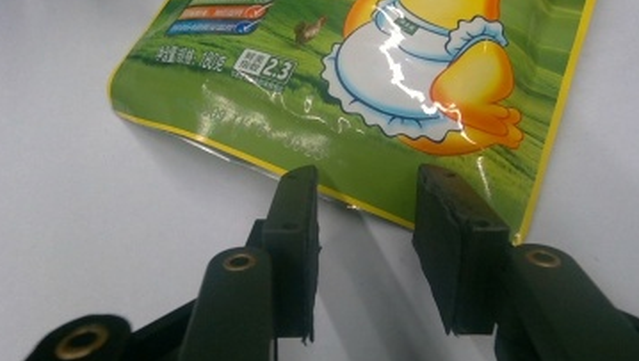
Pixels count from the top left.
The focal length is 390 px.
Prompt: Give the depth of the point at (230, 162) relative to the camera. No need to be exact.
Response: 5 inches

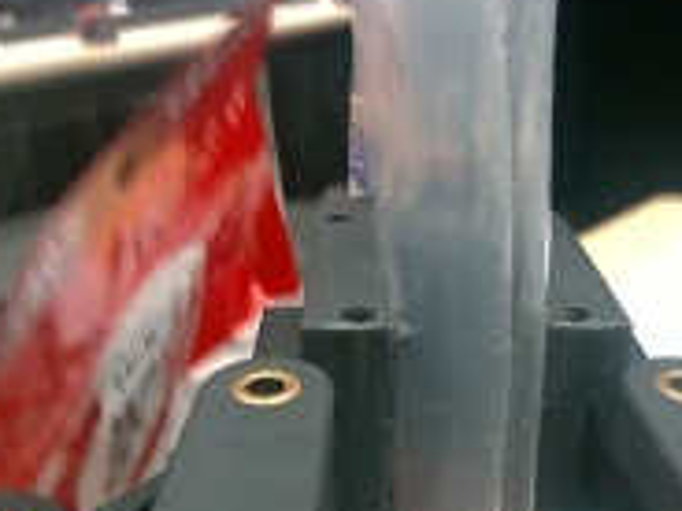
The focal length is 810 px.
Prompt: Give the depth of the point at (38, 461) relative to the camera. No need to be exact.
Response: 6 inches

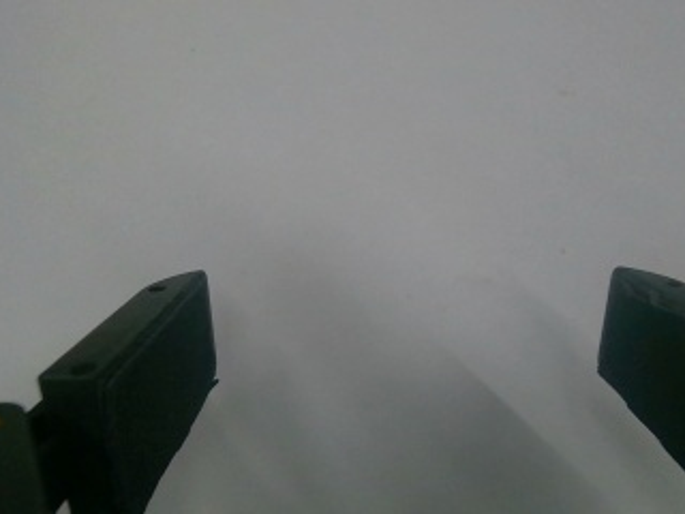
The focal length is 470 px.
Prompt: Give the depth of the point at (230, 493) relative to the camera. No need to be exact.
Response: 4 inches

